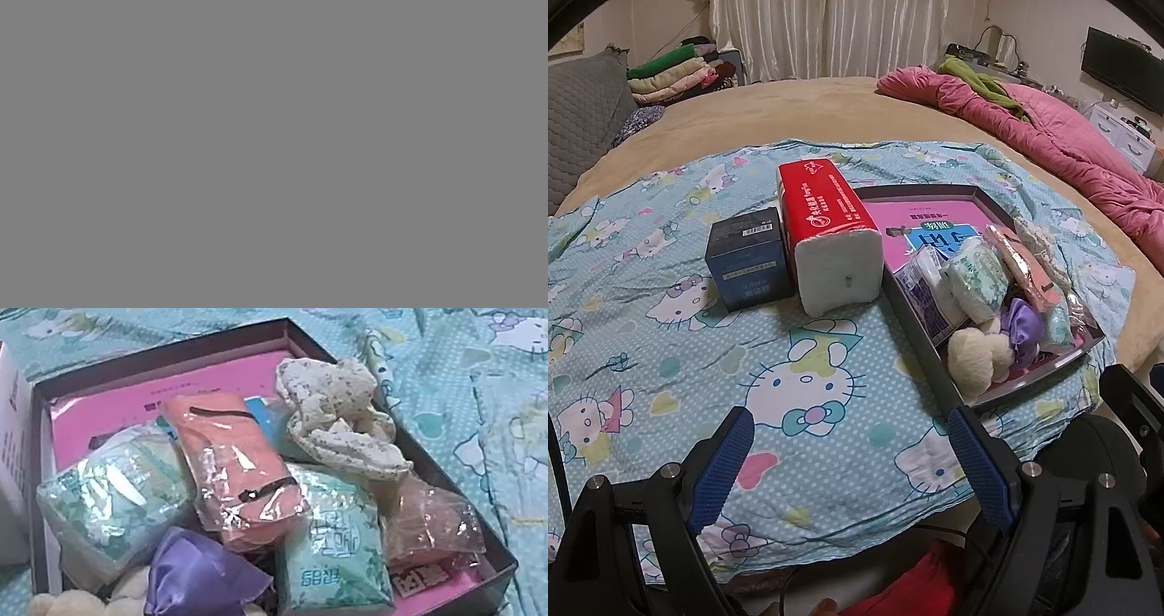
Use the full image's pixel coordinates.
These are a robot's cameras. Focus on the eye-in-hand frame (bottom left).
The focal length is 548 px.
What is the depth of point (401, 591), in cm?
25.9
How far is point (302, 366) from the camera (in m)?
0.293
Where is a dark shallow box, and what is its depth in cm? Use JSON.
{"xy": [496, 564], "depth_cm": 24.4}
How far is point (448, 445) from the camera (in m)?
0.334
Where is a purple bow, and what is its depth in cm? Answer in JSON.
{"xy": [204, 594], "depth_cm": 21.4}
